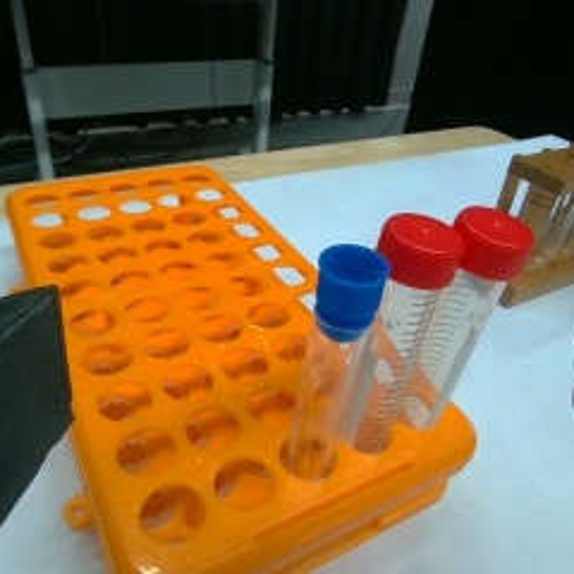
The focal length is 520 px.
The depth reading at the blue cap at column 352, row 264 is 0.122 m.
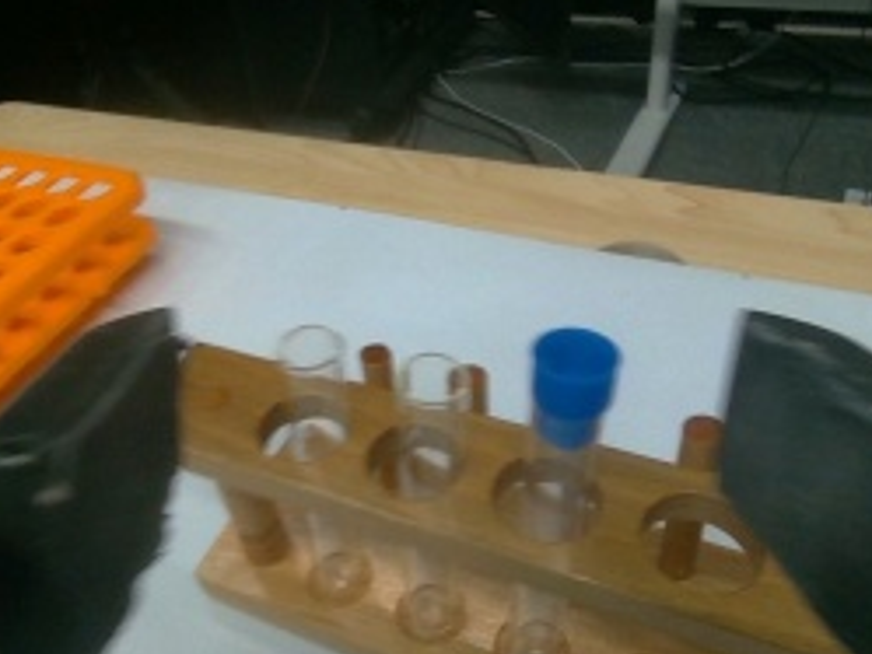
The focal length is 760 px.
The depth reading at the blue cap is 0.138 m.
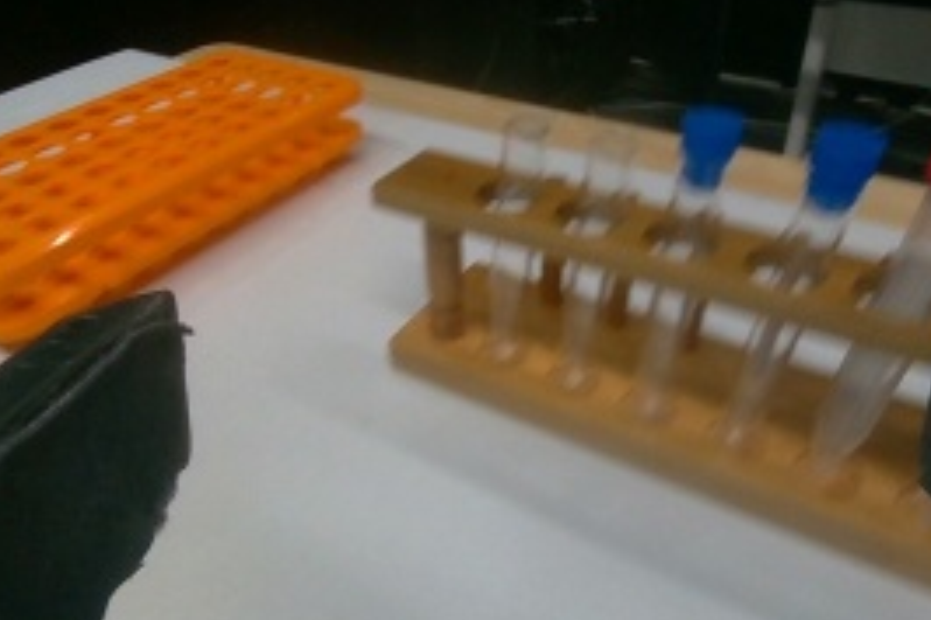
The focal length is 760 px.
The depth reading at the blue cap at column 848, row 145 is 0.187 m.
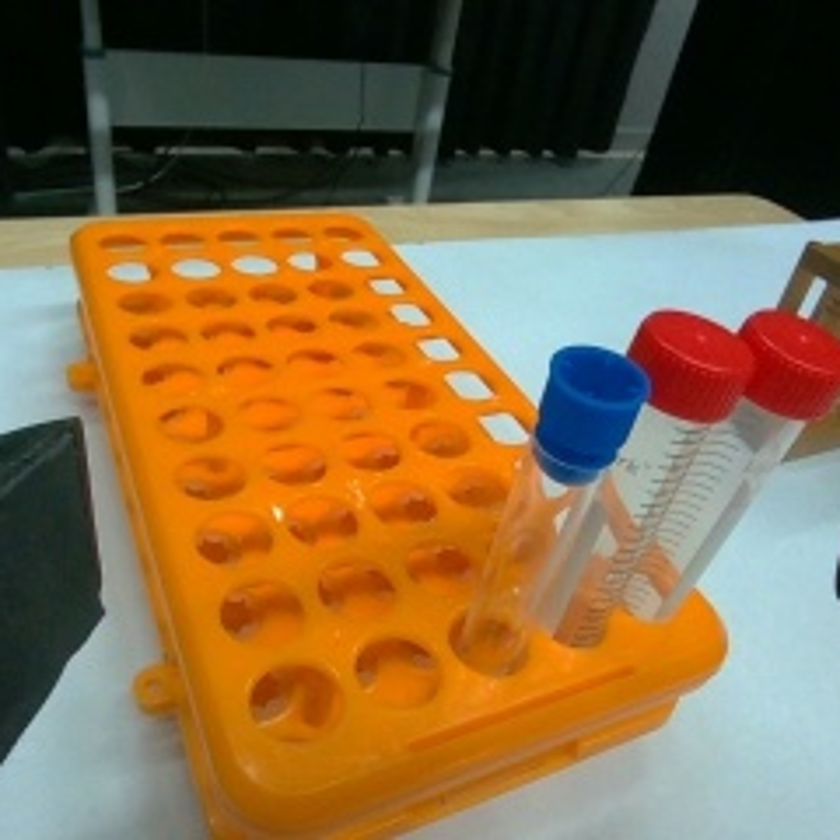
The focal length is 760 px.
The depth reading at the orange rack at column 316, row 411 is 0.226 m.
